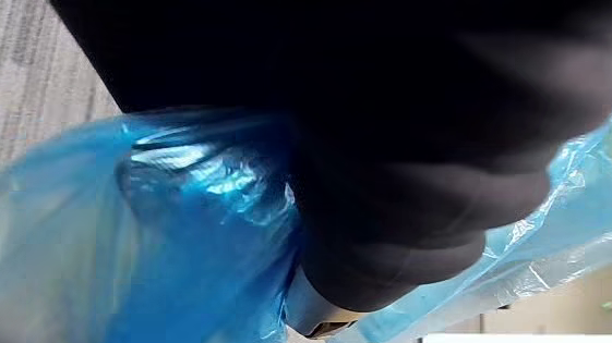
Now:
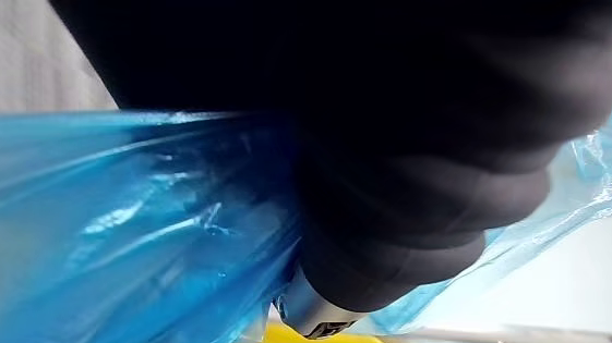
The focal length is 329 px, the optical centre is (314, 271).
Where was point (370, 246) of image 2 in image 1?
on the gripper
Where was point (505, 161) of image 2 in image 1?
on the gripper
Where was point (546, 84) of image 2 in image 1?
on the gripper
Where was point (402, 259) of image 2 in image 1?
on the gripper
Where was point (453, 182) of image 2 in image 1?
on the gripper
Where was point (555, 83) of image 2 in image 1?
on the gripper
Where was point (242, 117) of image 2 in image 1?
moved
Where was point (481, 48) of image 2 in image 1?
on the gripper
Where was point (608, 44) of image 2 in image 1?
on the gripper
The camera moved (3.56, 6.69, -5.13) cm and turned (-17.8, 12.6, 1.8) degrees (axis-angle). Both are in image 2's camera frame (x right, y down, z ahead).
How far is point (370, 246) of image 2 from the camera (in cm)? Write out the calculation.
Same point in image 1: it moves with the camera, so can't triangulate
Estimated depth ≈ 9.1 cm
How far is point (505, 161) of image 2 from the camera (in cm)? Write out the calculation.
Same point in image 1: it moves with the camera, so can't triangulate
Estimated depth ≈ 6.6 cm
